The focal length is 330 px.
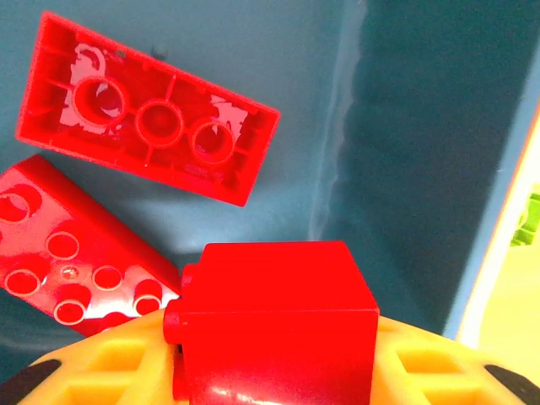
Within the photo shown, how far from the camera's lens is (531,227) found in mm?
163

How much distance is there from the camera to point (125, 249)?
0.347 ft

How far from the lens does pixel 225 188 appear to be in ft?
0.342

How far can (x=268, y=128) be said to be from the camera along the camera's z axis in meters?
0.099

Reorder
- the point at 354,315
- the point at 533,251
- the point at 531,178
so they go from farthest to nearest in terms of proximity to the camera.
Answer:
the point at 533,251 → the point at 531,178 → the point at 354,315

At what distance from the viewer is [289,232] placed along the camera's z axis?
140 millimetres

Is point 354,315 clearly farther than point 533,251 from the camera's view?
No

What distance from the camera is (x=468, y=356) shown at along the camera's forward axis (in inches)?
2.55

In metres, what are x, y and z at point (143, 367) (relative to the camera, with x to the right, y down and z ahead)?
(-0.023, 0.031, 0.061)

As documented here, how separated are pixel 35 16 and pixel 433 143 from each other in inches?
4.75

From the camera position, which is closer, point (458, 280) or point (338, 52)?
point (458, 280)

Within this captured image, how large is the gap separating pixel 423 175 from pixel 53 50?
0.349 ft

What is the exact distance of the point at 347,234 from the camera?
0.432 feet

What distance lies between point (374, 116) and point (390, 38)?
26mm

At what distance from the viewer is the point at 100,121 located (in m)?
0.088

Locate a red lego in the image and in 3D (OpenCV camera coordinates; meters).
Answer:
(274, 313), at (0.002, 0.020, 0.060)

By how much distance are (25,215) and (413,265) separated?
11.5cm

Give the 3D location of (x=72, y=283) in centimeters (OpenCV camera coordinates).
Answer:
(-6.0, 2.5, 10.2)
